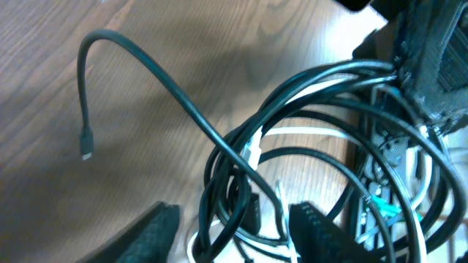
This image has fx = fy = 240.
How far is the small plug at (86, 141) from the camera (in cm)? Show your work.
True size ~ 3.5 cm
Edges: (86, 128), (86, 158)
Size in the image = 158 - 128 = 30 px
Distance from the camera = focal length * true size / size in the image = 240 * 3.5 / 30 = 28.0 cm
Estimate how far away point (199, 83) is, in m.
0.33
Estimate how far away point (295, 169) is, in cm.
32.5
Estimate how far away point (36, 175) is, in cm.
24.5
